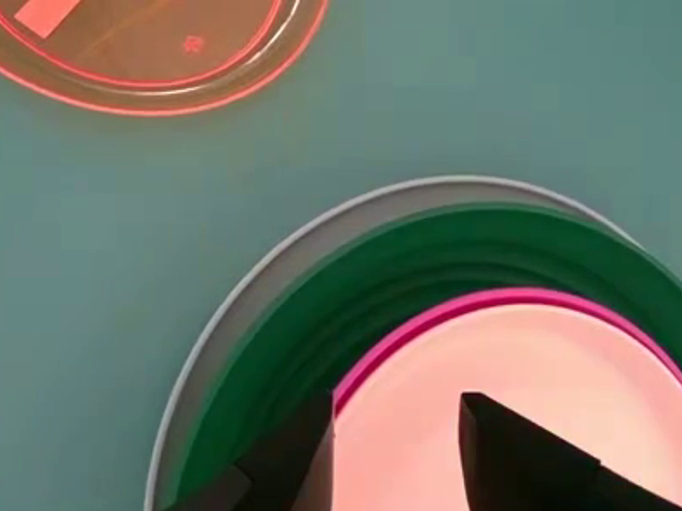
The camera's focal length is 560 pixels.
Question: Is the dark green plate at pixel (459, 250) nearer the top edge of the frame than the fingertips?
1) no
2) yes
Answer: 2

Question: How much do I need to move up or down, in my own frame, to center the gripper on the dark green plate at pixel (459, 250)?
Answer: up 0.3 in

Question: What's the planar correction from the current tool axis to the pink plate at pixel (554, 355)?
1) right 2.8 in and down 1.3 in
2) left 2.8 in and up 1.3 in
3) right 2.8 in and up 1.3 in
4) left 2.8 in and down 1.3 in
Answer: 1

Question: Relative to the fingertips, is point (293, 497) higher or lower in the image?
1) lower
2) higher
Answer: 1

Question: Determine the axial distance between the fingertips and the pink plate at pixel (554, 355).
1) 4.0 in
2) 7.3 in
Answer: 1

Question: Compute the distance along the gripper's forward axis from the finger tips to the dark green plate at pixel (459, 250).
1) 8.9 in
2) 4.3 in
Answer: 2

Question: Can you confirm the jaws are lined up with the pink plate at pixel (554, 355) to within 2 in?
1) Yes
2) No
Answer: 2

